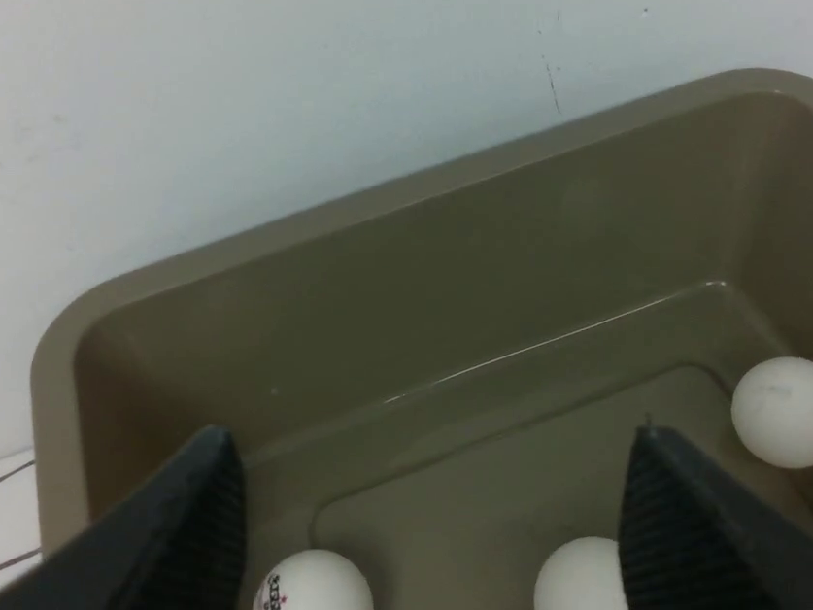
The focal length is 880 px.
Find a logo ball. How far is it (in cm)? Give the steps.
Location: (315, 583)
Edge pixels: (264, 579), (366, 579)
Apparent size = 366 − 264 = 102 px
True size ≈ 3.4 cm
Distance from the camera = focal length × true size / apparent size = 880 × 3.4 / 102 = 29.3 cm
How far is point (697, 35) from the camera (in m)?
0.37
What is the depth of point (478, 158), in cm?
32.2
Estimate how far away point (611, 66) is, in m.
0.36
